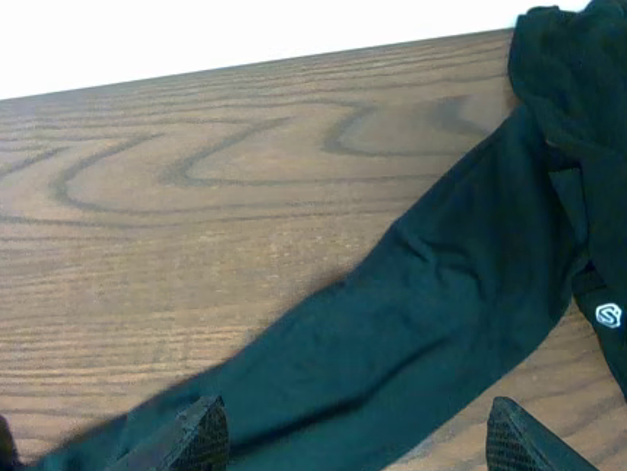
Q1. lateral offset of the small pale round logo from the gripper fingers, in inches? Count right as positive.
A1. 6.4

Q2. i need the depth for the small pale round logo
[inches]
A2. 12.0

